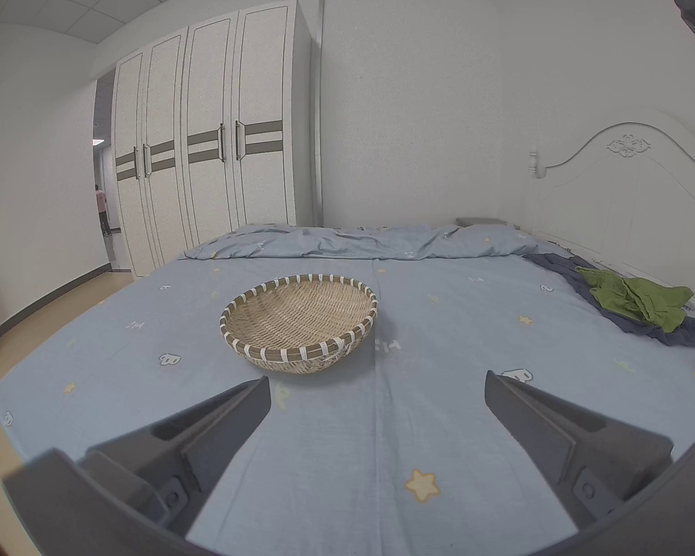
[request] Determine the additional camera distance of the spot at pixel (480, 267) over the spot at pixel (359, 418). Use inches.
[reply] about 18.7 inches
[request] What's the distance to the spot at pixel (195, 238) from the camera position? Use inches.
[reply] about 59.2 inches
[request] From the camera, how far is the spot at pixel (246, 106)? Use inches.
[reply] about 45.8 inches
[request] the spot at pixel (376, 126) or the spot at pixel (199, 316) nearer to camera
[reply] the spot at pixel (199, 316)
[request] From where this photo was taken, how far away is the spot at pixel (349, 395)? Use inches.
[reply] about 12.6 inches
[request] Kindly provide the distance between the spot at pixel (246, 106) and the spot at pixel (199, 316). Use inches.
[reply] about 51.2 inches
